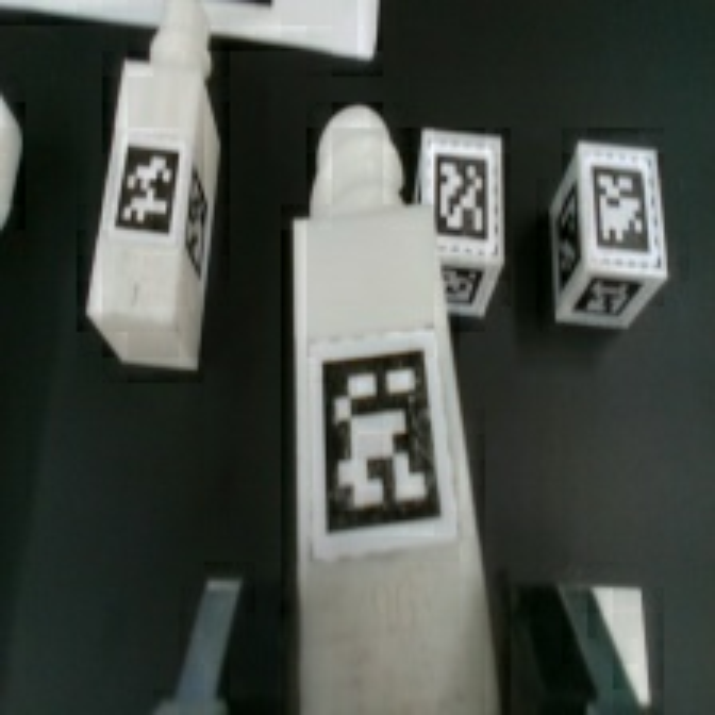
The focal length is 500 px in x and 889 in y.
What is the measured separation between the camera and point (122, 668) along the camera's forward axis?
0.182m

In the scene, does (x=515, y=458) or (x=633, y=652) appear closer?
(x=633, y=652)

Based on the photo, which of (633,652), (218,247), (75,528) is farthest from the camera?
(218,247)

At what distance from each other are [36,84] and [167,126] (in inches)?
3.27

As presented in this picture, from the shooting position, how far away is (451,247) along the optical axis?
18.5 centimetres

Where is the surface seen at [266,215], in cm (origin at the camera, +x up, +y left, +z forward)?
(3.3, 4.2, 21.8)

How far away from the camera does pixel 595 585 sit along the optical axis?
0.632 feet

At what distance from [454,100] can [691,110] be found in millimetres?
111

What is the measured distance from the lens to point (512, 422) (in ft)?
0.668

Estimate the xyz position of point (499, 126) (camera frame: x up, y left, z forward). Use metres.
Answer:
(0.058, -0.062, 0.230)

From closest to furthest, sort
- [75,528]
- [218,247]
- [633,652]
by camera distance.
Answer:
1. [633,652]
2. [75,528]
3. [218,247]

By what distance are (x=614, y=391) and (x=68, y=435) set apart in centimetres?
21.8

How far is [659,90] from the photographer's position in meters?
0.237

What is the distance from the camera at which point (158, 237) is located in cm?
18.2

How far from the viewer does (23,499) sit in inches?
7.54

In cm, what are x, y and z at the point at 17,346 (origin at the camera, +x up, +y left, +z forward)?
(0.1, 13.8, 20.3)

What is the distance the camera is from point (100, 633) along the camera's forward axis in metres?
0.184

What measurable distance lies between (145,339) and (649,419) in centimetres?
19.8

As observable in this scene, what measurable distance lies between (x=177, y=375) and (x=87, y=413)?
0.035m

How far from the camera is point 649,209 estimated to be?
0.191 meters

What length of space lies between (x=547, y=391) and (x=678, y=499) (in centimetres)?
5.5

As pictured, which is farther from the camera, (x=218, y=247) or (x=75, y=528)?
(x=218, y=247)
